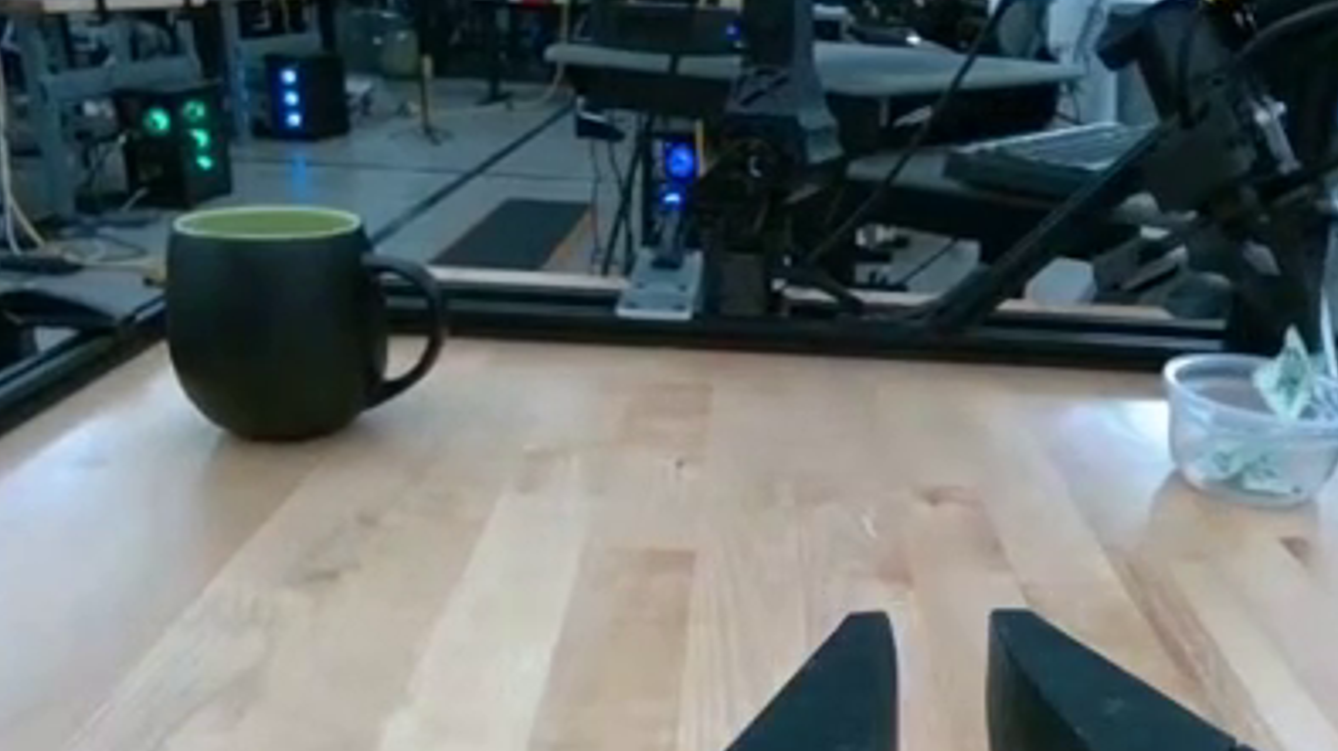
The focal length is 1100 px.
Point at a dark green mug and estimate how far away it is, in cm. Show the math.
Position in the image: (273, 270)
Edge pixels: (305, 208), (305, 436)
Apparent size = 436 - 208 = 228 px
Real size ≈ 11.7 cm
Distance = focal length × real size / apparent size = 1100 × 11.7 / 228 = 56.4 cm
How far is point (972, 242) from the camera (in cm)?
107.1
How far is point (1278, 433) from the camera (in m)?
0.565
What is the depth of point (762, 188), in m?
0.706
